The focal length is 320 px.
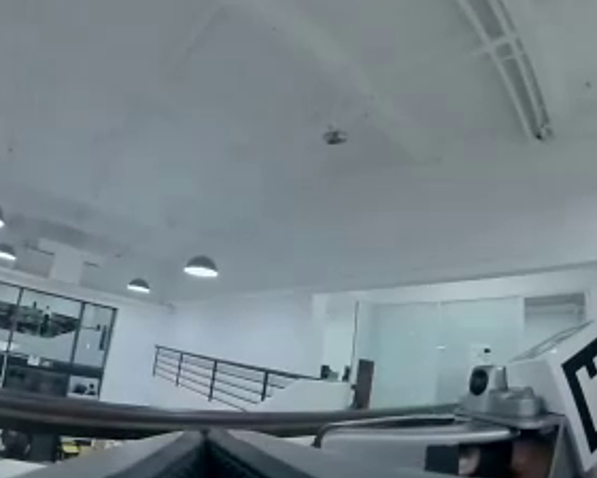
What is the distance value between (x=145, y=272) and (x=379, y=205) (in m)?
4.571

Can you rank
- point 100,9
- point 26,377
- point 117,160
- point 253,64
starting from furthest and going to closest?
1. point 26,377
2. point 117,160
3. point 253,64
4. point 100,9

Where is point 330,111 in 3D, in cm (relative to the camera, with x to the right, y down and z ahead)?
(34.6, -123.5, 314.0)

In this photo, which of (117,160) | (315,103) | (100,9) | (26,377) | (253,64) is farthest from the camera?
(26,377)

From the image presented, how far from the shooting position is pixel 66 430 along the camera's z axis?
1.527 feet

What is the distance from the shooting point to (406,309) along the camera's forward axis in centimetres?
524.4

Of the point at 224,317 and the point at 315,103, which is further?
the point at 224,317

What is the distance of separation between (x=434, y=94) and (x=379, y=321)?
3658 mm

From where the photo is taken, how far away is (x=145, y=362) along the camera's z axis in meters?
5.660

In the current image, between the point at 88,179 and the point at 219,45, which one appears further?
the point at 88,179

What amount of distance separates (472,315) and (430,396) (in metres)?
1.290

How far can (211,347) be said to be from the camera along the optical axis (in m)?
5.449

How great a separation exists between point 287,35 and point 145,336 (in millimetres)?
5825

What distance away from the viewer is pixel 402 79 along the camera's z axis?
2779 millimetres

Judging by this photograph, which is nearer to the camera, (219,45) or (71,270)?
(219,45)

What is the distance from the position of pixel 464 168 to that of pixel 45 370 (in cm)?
754.5

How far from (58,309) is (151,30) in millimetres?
5555

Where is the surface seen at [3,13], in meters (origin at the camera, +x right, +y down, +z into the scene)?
(-2.200, -1.981, 1.594)

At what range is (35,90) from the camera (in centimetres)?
236.9

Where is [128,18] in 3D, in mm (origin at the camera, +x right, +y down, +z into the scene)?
(-1200, -1804, 2025)

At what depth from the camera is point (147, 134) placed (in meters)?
3.256

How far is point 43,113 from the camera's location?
8.683ft

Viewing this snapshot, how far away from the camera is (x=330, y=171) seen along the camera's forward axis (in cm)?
400.6
